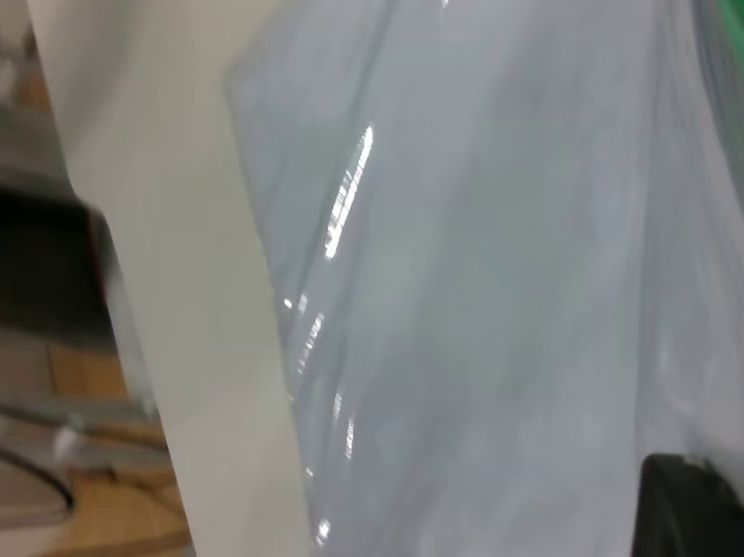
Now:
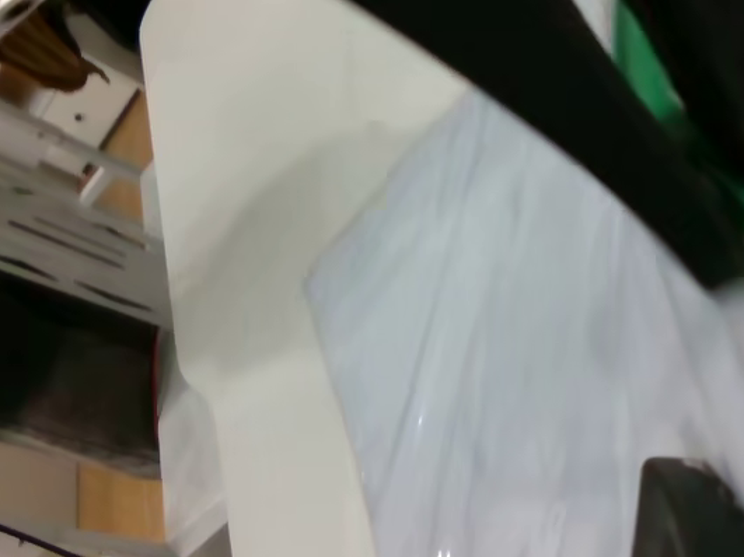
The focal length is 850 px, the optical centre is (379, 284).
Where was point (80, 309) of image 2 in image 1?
[5, 194]
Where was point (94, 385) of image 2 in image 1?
[35, 268]
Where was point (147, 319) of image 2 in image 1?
[76, 197]
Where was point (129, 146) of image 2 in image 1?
hidden
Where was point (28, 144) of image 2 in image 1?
out of view
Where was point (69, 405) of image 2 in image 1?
[13, 289]
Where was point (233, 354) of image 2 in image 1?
[115, 163]
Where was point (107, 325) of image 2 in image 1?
[36, 207]
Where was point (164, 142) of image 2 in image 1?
out of view
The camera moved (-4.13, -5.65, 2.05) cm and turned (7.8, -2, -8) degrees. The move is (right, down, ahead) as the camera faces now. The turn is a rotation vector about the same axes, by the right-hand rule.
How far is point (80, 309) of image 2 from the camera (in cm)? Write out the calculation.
Match in image 1: (5, 194)
Lens distortion: small
With the camera's turn undone = (5, 194) rotated by (-7.8, 2, 8) degrees = (51, 262)
Parallax in y = 262 - 309 = -47 px
Pixels from centre = 262 - 284 = -22 px
Depth = (focal length × move down - pixels from centre × move ahead) / parallax = (850 × (-5.65) - (-22) × 2.05) / (-47) = (-4802.5 - (-45.1)) / (-47) = -4757.4 / (-47) = 101.2 cm
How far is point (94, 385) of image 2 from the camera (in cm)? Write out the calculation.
Match in image 1: (35, 268)
Lens distortion: small
With the camera's turn undone = (35, 268) rotated by (-7.8, 2, 8) degrees = (66, 338)
Parallax in y = 338 - 385 = -47 px
Pixels from centre = 338 - 284 = 54 px
Depth = (focal length × move down - pixels from centre × move ahead) / parallax = (850 × (-5.65) - 54 × 2.05) / (-47) = (-4802.5 - 110.7) / (-47) = -4913.2 / (-47) = 104.5 cm
